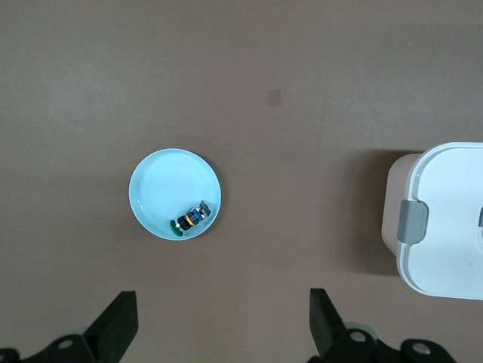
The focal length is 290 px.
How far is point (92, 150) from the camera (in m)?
0.60
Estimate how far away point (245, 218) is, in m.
0.61
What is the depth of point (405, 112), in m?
0.56
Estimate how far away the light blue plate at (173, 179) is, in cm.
59.0
